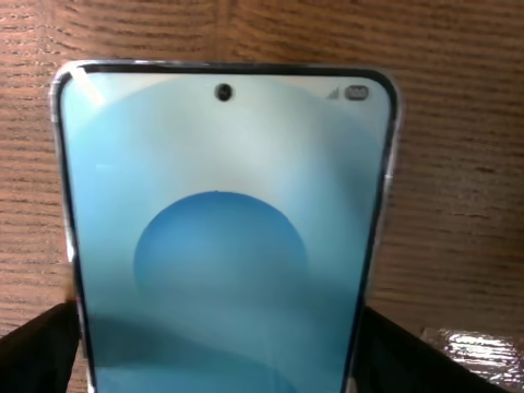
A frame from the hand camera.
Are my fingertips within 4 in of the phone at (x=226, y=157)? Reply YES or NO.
YES

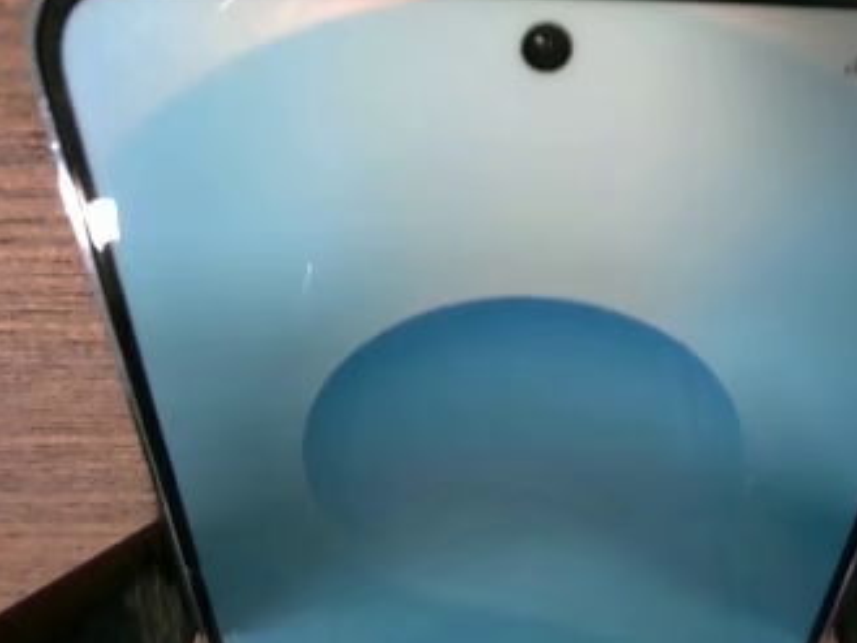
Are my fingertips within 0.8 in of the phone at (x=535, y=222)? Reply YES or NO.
NO

